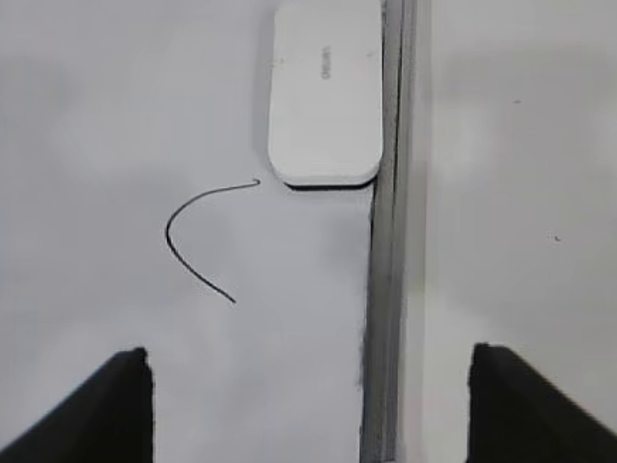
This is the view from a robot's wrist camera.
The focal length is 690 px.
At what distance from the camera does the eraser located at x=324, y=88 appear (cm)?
around 39.2 cm
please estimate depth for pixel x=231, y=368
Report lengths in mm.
around 344 mm
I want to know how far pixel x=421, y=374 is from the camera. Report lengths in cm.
around 34.4 cm
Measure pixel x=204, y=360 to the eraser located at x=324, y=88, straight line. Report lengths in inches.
around 6.4 in
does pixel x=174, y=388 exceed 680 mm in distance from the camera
no
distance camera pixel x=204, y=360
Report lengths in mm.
around 347 mm
